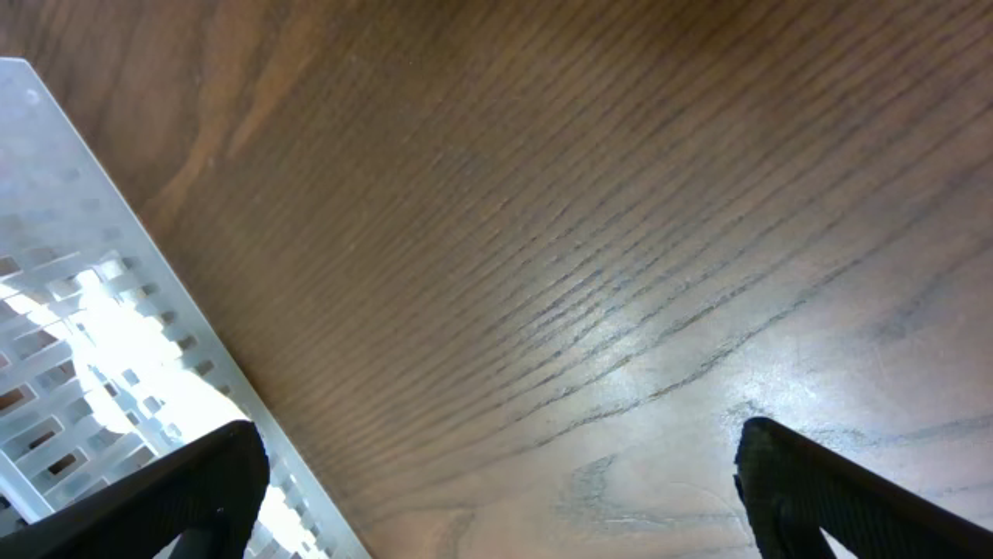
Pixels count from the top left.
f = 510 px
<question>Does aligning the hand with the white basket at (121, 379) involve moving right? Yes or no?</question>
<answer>No</answer>
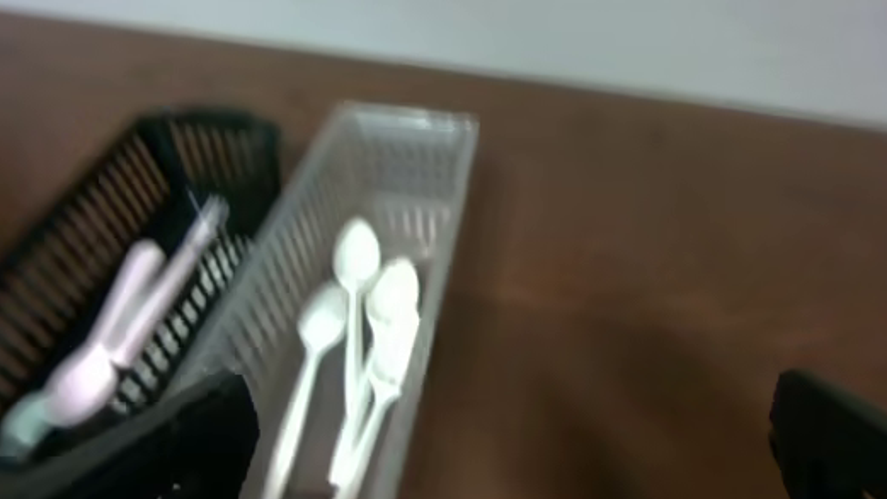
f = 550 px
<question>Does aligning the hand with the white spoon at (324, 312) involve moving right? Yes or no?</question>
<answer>No</answer>
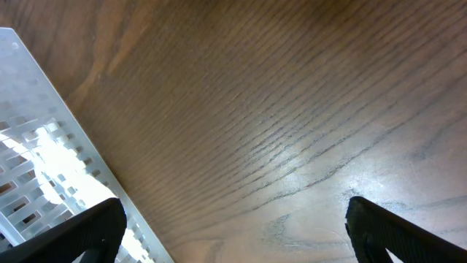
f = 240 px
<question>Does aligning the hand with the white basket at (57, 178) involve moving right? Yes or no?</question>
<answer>No</answer>
